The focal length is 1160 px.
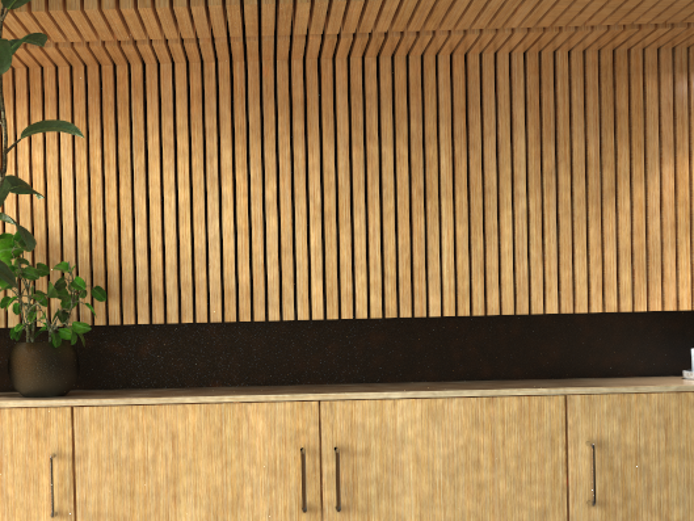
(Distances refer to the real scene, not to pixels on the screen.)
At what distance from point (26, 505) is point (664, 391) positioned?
10.6 feet

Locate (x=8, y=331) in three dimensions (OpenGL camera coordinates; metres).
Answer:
(-1.92, -0.40, -6.47)

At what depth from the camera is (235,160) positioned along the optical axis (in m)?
6.61

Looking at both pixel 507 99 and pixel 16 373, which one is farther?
pixel 507 99

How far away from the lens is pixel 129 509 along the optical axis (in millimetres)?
5671

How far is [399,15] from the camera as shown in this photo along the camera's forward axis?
5.62 meters

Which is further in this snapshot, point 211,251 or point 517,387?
point 211,251

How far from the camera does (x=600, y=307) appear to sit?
6504 mm

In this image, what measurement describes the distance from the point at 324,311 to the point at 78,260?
1430 millimetres

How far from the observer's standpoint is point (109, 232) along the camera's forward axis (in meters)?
6.34

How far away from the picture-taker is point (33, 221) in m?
6.51

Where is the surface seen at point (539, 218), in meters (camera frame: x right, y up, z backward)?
(1.04, 0.22, -6.51)

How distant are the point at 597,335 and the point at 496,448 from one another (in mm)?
1215

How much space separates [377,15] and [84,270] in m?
2.08

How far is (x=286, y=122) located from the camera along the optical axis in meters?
6.44

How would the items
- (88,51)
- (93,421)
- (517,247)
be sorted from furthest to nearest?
1. (517,247)
2. (88,51)
3. (93,421)

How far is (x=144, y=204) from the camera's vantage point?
6.36 m

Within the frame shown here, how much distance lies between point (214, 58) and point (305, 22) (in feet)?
2.87

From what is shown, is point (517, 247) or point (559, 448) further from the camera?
point (517, 247)

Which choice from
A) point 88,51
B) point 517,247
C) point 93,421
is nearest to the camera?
point 93,421

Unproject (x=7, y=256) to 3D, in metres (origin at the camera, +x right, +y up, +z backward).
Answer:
(-1.78, 0.02, -5.98)

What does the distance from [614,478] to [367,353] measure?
1.52 metres

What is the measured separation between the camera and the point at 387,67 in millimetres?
6491
